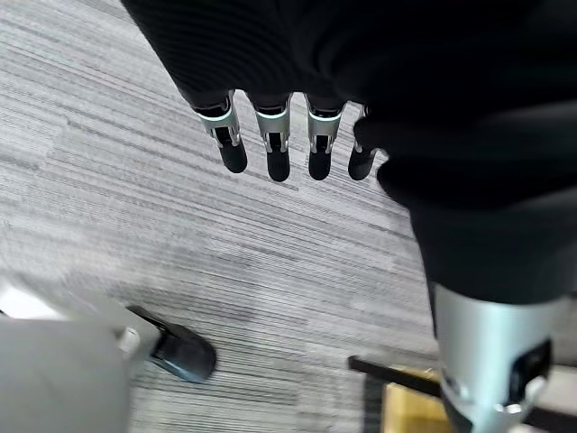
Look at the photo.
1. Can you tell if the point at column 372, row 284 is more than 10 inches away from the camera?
yes
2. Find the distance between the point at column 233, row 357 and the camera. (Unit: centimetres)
That's 50.5 centimetres.
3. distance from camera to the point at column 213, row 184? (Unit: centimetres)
56.2 centimetres from the camera.
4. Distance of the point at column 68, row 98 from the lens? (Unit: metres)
Its depth is about 0.508 metres.
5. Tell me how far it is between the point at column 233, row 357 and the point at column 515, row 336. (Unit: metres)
My estimate is 0.510 metres.
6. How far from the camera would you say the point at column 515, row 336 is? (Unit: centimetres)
Approximately 6.4 centimetres.
